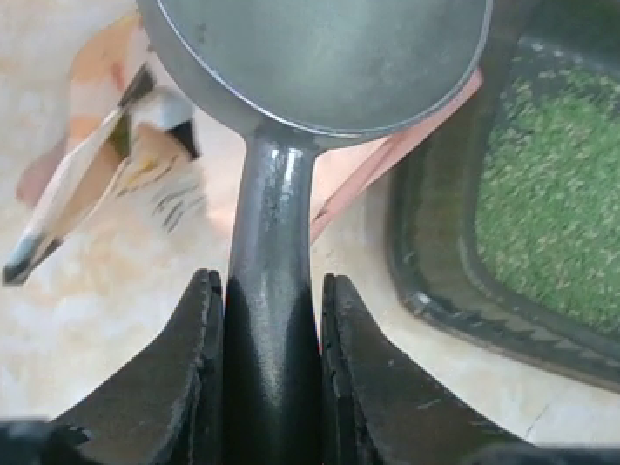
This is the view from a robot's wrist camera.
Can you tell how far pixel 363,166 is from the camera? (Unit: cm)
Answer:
approximately 36.1 centimeters
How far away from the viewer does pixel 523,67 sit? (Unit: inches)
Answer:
approximately 23.0 inches
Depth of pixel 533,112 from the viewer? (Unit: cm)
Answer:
approximately 58.2 centimeters
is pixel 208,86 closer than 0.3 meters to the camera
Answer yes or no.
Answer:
yes
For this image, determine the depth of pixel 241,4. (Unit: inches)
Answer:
approximately 6.0 inches
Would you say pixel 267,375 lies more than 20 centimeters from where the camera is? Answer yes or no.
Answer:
no
